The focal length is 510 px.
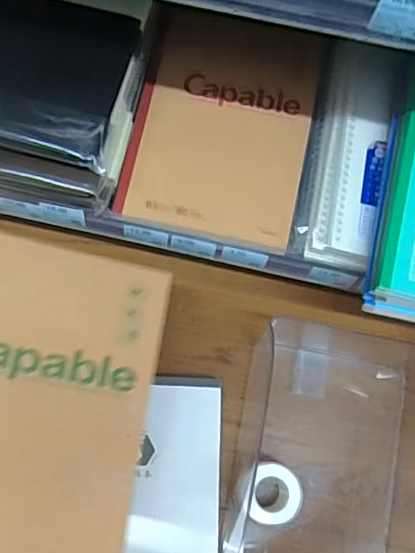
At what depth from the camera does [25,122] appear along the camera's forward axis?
46.2 cm

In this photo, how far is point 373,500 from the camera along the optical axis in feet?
1.838

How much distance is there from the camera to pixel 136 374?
348mm

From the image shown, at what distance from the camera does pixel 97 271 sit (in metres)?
0.376

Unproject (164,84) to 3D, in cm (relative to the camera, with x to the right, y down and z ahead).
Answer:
(-4.8, -19.9, 57.0)

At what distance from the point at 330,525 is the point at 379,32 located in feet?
1.544

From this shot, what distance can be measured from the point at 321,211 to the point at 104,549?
372mm

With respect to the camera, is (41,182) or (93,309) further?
(41,182)

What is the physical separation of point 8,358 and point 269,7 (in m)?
0.301

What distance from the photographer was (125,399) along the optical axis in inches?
13.29

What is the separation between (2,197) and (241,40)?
30.0 cm

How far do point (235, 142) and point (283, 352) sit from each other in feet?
0.779

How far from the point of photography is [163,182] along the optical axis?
0.535m

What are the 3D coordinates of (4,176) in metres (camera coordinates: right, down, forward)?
(-0.191, -0.093, 0.479)

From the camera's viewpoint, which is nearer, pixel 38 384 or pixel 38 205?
pixel 38 384

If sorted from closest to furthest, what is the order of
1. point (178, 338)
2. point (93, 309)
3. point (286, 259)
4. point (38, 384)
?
1. point (38, 384)
2. point (93, 309)
3. point (286, 259)
4. point (178, 338)

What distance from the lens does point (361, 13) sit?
37.6cm

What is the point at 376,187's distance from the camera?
0.527 m

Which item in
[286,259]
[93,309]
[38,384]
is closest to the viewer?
[38,384]

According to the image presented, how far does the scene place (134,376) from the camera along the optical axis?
34.7 cm

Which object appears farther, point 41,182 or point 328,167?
point 328,167

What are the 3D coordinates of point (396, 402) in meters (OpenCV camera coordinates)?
(0.215, 0.146, 0.596)

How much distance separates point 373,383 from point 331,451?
0.091m
